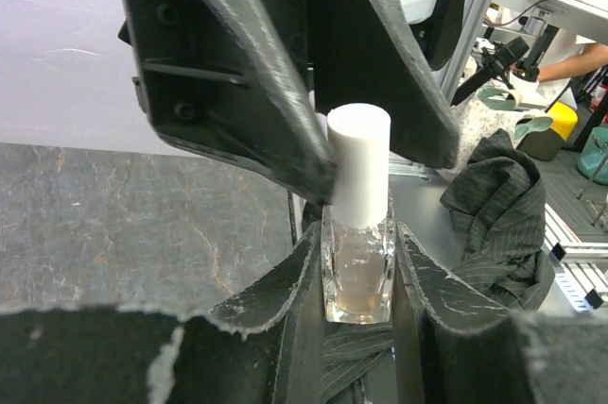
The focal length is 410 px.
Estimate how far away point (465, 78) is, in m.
0.95
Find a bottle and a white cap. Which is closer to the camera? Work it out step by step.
Bottle: at (358, 277), depth ≈ 12.1 cm
White cap: at (358, 163), depth ≈ 9.7 cm
Depths: 9.7 < 12.1
Answer: white cap
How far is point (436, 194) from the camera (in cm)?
87.3
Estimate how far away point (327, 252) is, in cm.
11.9
